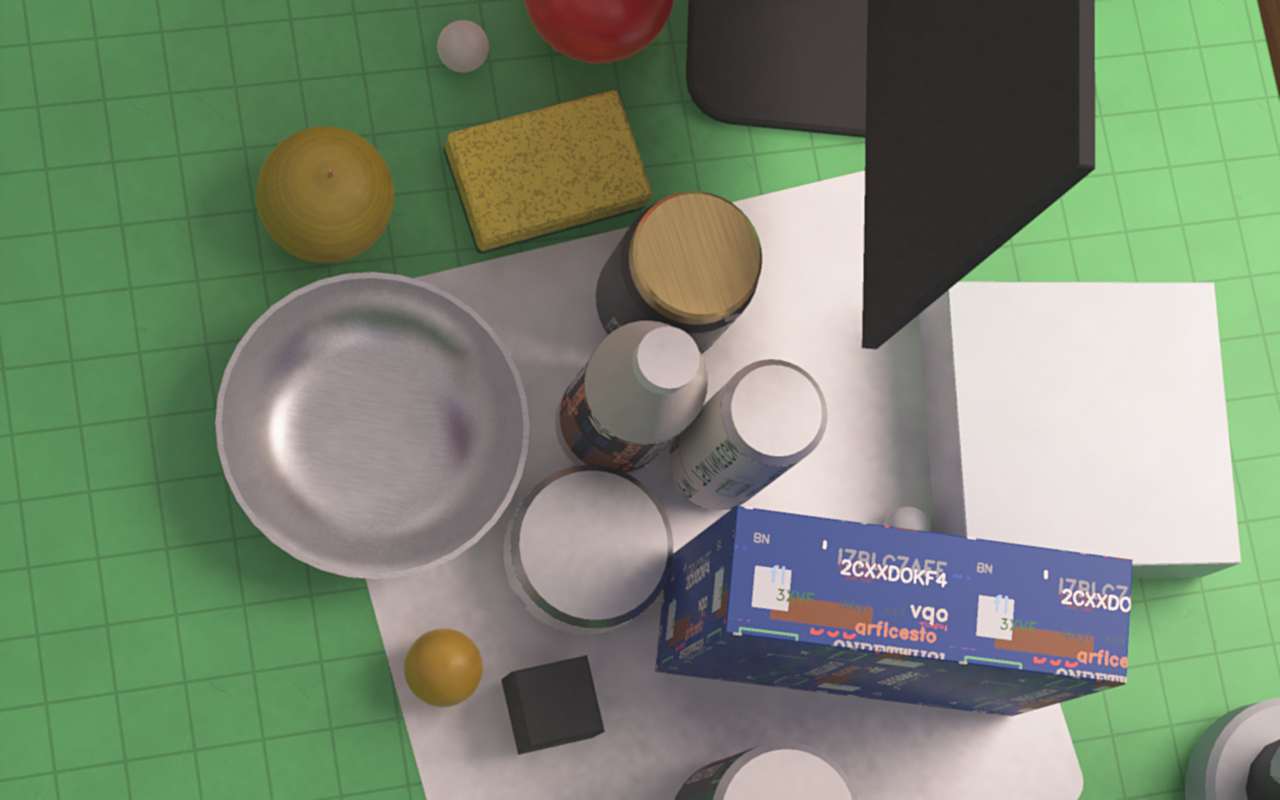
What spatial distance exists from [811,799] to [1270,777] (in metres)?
0.262

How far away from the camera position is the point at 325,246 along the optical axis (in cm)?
129.5

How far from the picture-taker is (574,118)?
1360 millimetres

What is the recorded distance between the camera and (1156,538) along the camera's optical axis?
1342mm

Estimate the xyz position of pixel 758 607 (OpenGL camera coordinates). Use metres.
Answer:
(0.055, -0.096, -1.177)

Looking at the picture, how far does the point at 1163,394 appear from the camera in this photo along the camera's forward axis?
1.360m

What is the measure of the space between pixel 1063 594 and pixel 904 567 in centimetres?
7.9

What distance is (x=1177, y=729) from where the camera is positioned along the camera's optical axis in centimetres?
137.8

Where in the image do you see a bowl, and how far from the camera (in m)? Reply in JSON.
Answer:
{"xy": [372, 425], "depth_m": 1.324}

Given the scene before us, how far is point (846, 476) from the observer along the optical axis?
137.2cm

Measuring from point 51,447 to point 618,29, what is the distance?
36.4 cm

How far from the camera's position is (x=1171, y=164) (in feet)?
4.756

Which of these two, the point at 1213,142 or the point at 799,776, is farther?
the point at 1213,142

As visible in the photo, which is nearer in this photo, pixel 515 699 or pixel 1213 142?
pixel 515 699

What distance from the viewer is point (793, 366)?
1.239 meters

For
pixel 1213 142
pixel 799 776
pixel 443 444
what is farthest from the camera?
pixel 1213 142

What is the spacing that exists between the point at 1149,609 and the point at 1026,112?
41.0cm

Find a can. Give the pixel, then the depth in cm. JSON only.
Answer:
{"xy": [748, 434], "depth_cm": 122.5}

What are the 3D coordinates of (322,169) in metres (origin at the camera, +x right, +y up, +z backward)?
(-0.160, 0.116, -1.285)
